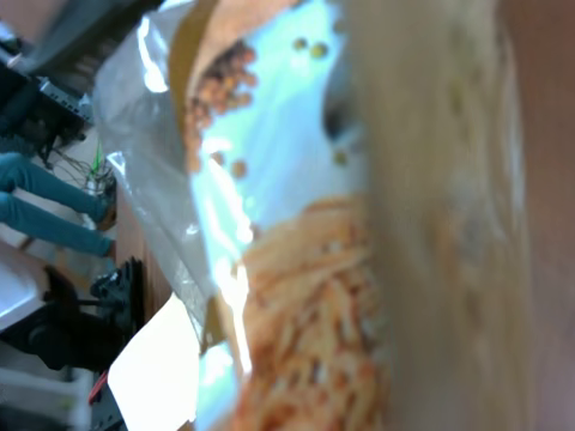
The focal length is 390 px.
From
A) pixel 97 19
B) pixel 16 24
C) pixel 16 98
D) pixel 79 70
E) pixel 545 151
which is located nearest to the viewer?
pixel 545 151

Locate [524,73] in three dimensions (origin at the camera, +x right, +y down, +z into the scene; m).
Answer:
(0.277, -0.166, 0.434)

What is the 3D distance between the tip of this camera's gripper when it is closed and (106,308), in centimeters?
51.9

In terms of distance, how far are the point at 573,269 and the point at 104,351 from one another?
0.514 m

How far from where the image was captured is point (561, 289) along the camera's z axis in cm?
30.8

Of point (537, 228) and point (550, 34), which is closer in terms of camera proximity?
point (537, 228)

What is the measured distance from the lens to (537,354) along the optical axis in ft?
0.967

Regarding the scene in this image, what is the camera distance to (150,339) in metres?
0.512

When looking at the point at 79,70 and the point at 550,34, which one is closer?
the point at 550,34

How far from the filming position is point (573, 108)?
0.381 m

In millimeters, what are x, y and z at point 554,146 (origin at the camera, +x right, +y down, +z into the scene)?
(268, -69, 372)

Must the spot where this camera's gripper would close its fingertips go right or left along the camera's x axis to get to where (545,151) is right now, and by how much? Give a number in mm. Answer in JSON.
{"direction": "right", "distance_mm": 255}

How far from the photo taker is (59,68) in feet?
1.655

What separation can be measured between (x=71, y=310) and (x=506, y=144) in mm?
505

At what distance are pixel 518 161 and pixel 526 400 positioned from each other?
0.745ft

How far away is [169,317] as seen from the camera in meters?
0.513

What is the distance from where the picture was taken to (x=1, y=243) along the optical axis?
392mm

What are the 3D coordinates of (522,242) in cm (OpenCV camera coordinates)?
(21.6, 2.5, 34.2)

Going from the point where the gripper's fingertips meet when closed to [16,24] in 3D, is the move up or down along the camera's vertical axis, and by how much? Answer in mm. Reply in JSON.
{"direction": "up", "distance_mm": 313}

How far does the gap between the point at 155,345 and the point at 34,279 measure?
0.164 metres

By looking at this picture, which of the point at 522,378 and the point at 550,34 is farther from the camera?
the point at 550,34

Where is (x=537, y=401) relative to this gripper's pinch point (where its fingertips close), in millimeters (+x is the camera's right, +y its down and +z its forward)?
(183, 107, 186)

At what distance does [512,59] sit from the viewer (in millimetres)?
451

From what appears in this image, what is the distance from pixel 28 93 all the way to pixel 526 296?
360.4 cm

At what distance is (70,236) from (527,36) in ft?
6.958

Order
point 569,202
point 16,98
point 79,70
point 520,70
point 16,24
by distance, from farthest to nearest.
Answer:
point 16,98
point 16,24
point 79,70
point 520,70
point 569,202

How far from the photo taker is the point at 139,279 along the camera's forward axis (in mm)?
605
